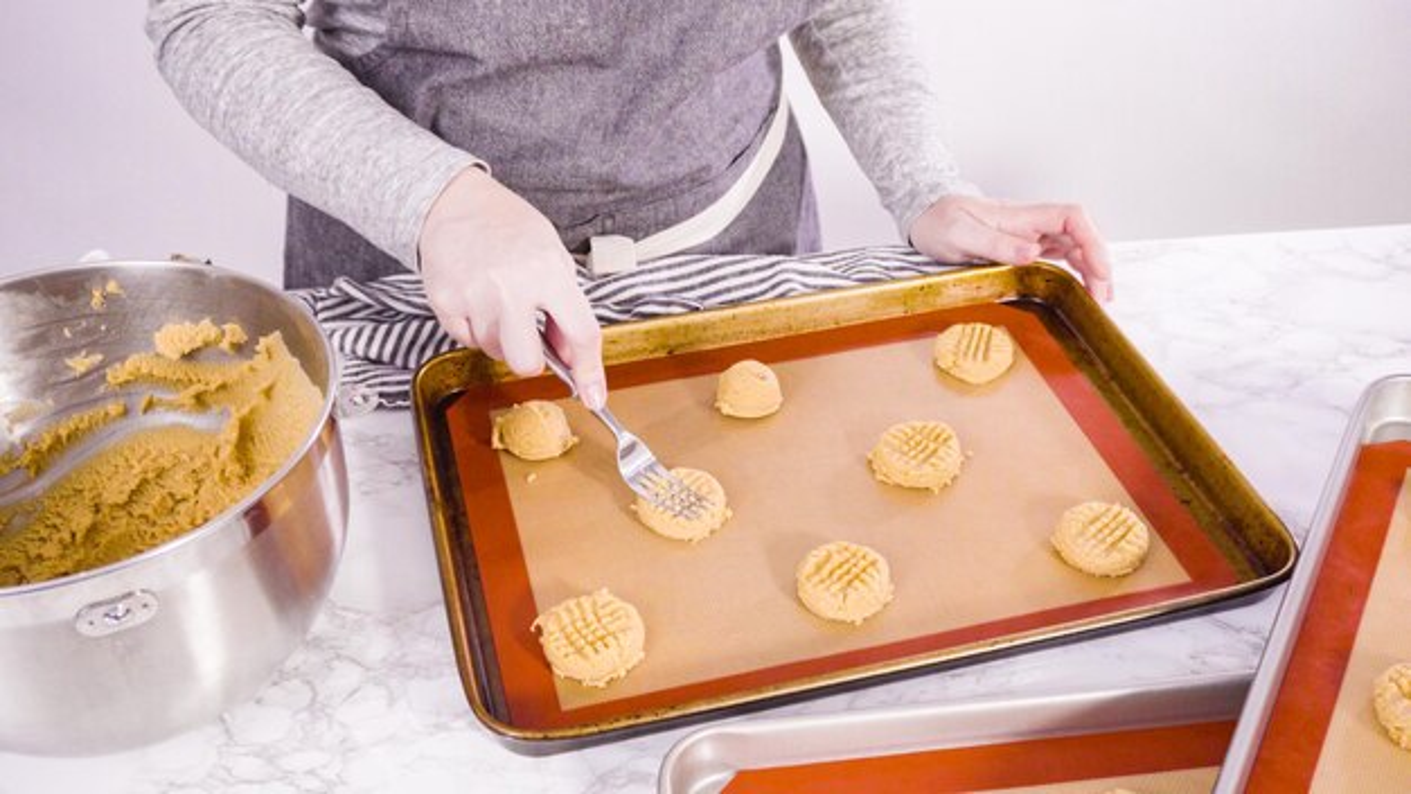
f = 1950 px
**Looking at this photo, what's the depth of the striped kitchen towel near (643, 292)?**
119 centimetres

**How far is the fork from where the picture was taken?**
107 centimetres

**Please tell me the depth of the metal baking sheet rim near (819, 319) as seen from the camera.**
119 centimetres

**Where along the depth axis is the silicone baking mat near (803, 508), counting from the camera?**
107 centimetres

